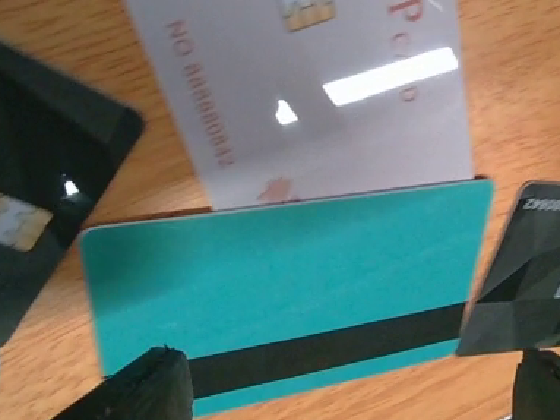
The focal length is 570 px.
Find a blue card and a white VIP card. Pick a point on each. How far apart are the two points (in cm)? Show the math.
Blue card: at (285, 299), depth ≈ 12.2 cm
White VIP card: at (299, 35), depth ≈ 9.6 cm
Gap across the image ≈ 5.0 cm
Depth gap = 12.2 - 9.6 = 2.6 cm
Total distance = sqrt(gap across the image^2 + depth gap^2) = sqrt(5.0^2 + 2.6^2) = 5.6 cm
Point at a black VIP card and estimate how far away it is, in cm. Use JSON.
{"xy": [3, 151], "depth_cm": 8.8}
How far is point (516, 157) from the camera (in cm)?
12.8
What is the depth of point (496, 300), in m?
0.15
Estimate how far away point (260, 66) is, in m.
0.10
